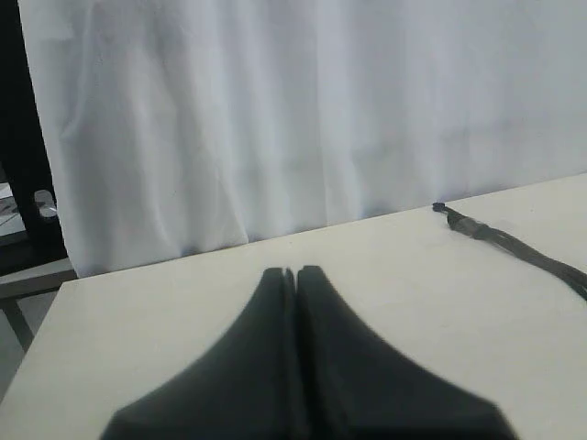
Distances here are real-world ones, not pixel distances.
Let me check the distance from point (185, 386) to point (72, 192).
63.9 cm
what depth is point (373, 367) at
6.8 cm
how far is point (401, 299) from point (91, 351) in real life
35.3 cm
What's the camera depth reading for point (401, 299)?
52.2 cm
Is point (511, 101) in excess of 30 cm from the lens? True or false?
true
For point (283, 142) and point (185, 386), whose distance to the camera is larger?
point (283, 142)
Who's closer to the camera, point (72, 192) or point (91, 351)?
point (91, 351)
